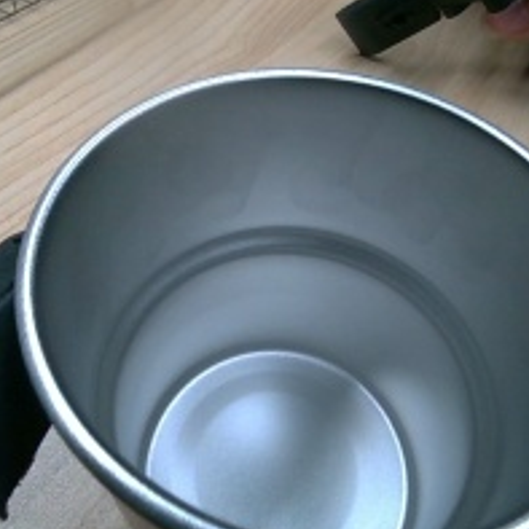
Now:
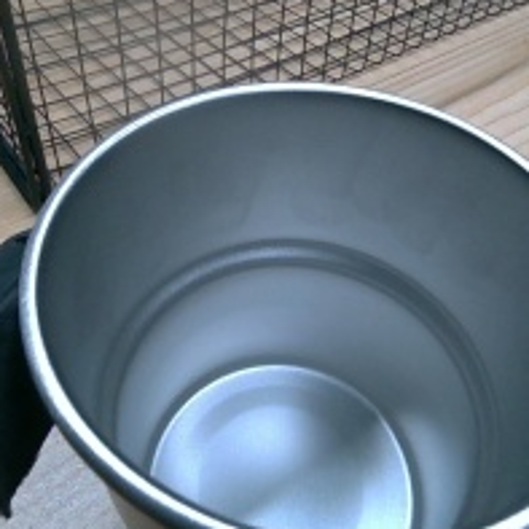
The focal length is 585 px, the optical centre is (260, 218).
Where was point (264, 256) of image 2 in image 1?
moved
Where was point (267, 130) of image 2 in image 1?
moved
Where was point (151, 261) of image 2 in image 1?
moved
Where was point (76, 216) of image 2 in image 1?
on the gripper
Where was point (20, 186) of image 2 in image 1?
out of view
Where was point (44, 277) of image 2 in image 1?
on the gripper
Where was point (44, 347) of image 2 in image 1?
on the gripper
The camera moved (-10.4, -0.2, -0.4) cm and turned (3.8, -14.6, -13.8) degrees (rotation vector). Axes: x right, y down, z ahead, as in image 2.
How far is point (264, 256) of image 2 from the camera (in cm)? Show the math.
Same point in image 1: it moved, so can't triangulate
Depth by eye ≈ 11.7 cm
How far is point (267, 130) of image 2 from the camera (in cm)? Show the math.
Same point in image 1: it moved, so can't triangulate
Depth by eye ≈ 9.5 cm
